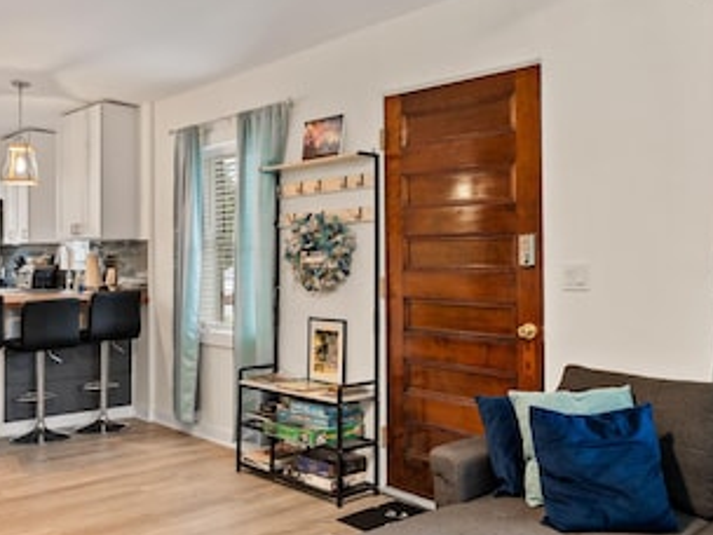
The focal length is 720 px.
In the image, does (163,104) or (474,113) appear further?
(163,104)

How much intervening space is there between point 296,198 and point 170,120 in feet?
5.47

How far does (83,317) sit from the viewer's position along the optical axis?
5.30m

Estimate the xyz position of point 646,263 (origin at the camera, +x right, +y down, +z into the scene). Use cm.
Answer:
(114, -1, 303)

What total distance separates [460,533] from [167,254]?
381 cm

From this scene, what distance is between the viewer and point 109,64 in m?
4.61

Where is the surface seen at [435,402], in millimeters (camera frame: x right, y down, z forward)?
(383, 687, 3737)

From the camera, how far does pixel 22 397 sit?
5060 mm

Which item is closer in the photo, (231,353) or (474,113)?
(474,113)

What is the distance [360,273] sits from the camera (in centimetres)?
409

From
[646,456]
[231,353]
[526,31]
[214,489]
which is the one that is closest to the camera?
[646,456]

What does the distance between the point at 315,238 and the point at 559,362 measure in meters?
1.59

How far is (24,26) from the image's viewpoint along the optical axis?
3.92 metres

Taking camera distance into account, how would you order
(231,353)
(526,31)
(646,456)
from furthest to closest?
(231,353) > (526,31) > (646,456)

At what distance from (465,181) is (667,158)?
0.92m

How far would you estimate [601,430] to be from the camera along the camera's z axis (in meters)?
2.46

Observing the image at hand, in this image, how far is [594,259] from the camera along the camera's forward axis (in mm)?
3158

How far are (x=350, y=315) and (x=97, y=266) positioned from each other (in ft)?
8.94

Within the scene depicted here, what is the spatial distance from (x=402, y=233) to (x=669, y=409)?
1606 millimetres

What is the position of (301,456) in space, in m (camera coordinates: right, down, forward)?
(-0.33, 1.08, 4.12)

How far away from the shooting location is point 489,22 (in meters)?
3.49

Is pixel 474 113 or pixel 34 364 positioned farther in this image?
pixel 34 364

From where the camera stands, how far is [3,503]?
143 inches
